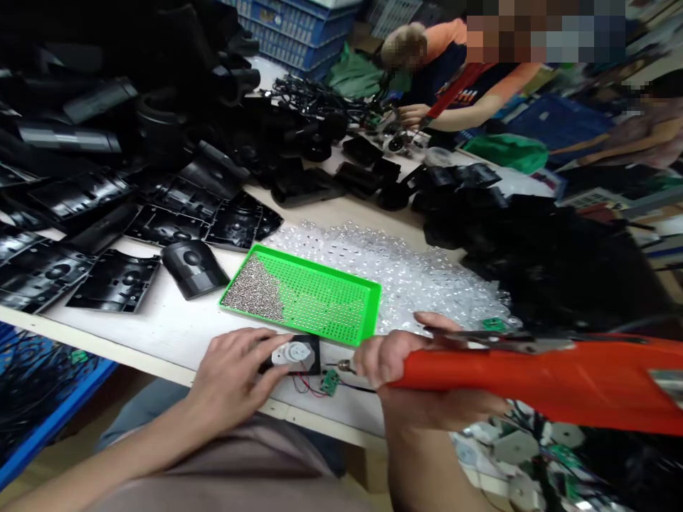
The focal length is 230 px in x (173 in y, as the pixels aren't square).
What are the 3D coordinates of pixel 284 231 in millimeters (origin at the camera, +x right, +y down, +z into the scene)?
(-110, -62, 429)

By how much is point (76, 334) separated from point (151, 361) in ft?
0.341

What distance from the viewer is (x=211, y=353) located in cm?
22.8

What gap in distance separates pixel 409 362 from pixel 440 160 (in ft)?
2.991

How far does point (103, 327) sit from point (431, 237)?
0.717 meters

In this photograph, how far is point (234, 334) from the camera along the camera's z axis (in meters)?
0.243

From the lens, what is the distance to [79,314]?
216mm

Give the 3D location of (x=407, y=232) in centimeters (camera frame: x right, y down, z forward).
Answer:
(15.4, -7.8, 62.0)

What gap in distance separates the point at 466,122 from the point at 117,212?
41.96 inches

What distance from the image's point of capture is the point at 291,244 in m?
0.420

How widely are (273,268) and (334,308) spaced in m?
0.139

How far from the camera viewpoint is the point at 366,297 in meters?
0.440

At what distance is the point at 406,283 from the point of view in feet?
1.513

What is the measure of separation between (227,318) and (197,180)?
12.18 inches

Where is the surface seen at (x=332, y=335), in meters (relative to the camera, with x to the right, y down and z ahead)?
(-0.016, 0.169, 0.369)

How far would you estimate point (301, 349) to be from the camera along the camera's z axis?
28.6 cm

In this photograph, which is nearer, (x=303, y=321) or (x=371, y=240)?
(x=303, y=321)

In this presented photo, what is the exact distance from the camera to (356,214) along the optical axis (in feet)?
1.878

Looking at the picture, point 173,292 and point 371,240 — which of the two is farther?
point 371,240

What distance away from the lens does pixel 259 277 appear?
1.153 feet
